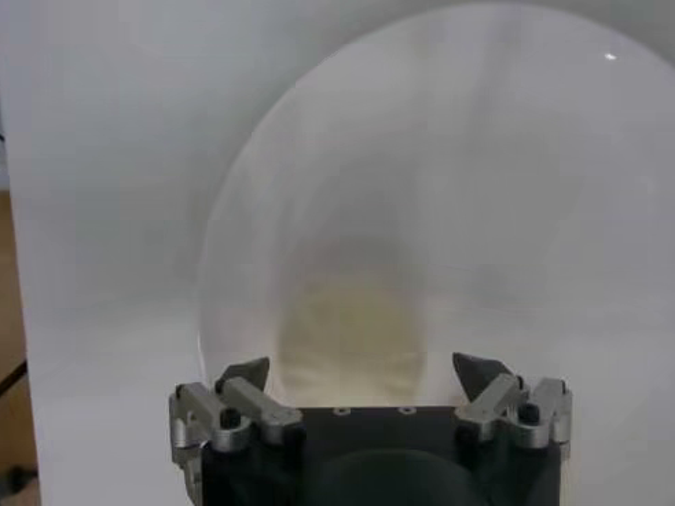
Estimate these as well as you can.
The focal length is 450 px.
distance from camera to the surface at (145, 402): 25.5 cm
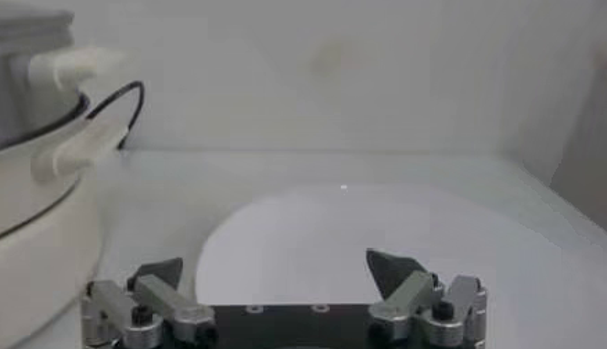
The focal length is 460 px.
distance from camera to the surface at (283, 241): 44.7 cm
